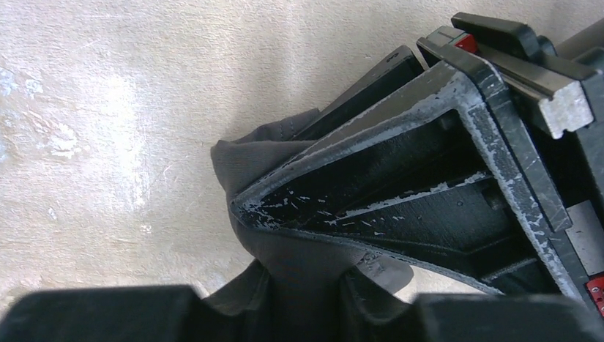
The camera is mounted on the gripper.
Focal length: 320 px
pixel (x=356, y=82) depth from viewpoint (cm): 12.4
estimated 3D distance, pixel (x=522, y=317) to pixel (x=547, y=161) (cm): 6.0
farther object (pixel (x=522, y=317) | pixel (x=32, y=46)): pixel (x=32, y=46)
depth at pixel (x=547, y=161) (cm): 7.5
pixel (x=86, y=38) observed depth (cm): 11.5
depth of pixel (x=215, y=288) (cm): 15.6
